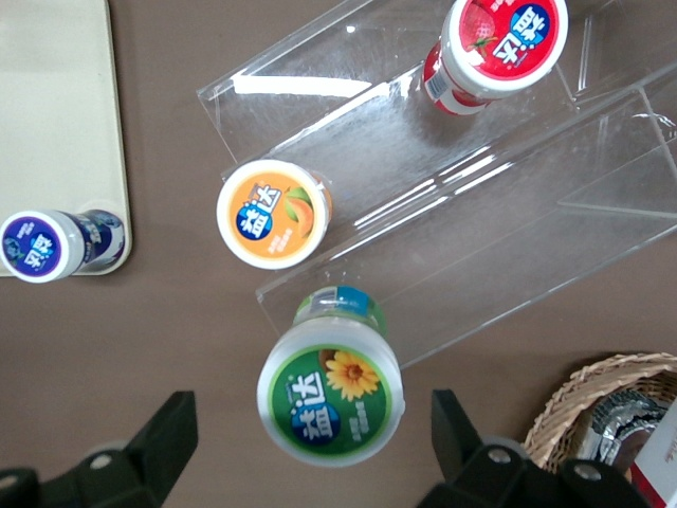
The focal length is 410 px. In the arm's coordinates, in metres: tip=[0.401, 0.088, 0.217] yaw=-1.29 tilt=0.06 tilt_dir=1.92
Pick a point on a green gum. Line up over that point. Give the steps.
Green gum: pixel (329, 394)
Spot straight below the gripper: (317, 394)
Gap right in the image ≈ 0.006 m
Gap up in the image ≈ 0.005 m
Image right, in the arm's axes = (cos(yaw), sin(yaw)) = (cos(-1.29), sin(-1.29)) = (0.277, -0.961)
Image up, in the arm's axes = (-sin(yaw), cos(yaw)) = (0.961, 0.277)
Move = gap right × image right + gap up × image up = 0.006 × (0.277, -0.961) + 0.005 × (0.961, 0.277) = (0.006, -0.004) m
New position = tip + move = (0.401, 0.088) + (0.006, -0.004) = (0.407, 0.084) m
Distance to move = √(0.006² + (-0.004)²) = 0.007 m
Lined up before moving (within 0.02 m)? 0.007 < 0.02, so yes
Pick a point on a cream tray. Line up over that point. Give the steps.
Cream tray: pixel (58, 105)
Spot straight below the gripper: (317, 394)
Gap right in the image ≈ -0.258 m
Gap up in the image ≈ 0.165 m
Image right, in the arm's axes = (cos(yaw), sin(yaw)) = (cos(-1.29), sin(-1.29)) = (0.277, -0.961)
Image up, in the arm's axes = (-sin(yaw), cos(yaw)) = (0.961, 0.277)
Move = gap right × image right + gap up × image up = -0.258 × (0.277, -0.961) + 0.165 × (0.961, 0.277) = (0.087, 0.294) m
New position = tip + move = (0.401, 0.088) + (0.087, 0.294) = (0.488, 0.382) m
Distance to move = √(0.087² + 0.294²) = 0.307 m
Lined up before moving (within 0.02 m)? 0.307 ≥ 0.02, so no
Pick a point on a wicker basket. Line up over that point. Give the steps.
Wicker basket: pixel (579, 398)
Spot straight below the gripper: (317, 394)
Gap right in the image ≈ 0.190 m
Gap up in the image ≈ -0.091 m
Image right, in the arm's axes = (cos(yaw), sin(yaw)) = (cos(-1.29), sin(-1.29)) = (0.277, -0.961)
Image up, in the arm's axes = (-sin(yaw), cos(yaw)) = (0.961, 0.277)
Move = gap right × image right + gap up × image up = 0.190 × (0.277, -0.961) + (-0.091) × (0.961, 0.277) = (-0.035, -0.208) m
New position = tip + move = (0.401, 0.088) + (-0.035, -0.208) = (0.366, -0.120) m
Distance to move = √((-0.035)² + (-0.208)²) = 0.211 m
Lined up before moving (within 0.02 m)? 0.211 ≥ 0.02, so no
